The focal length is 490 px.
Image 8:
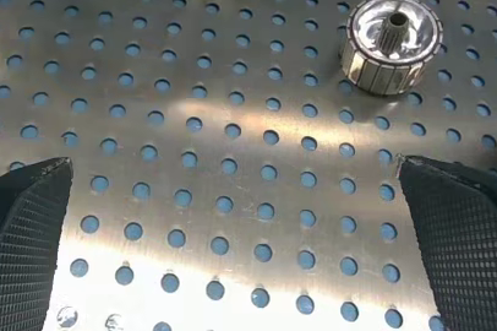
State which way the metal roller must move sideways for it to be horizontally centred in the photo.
left

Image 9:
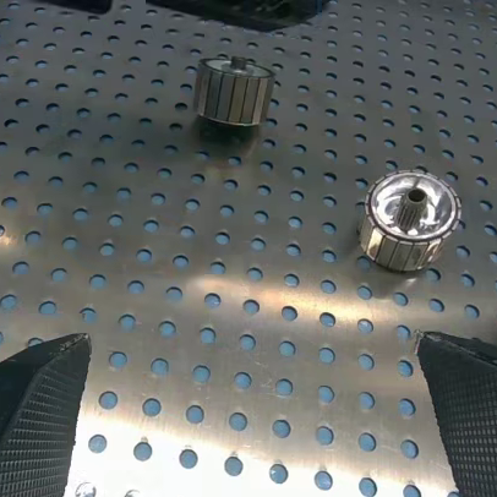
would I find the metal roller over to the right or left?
right

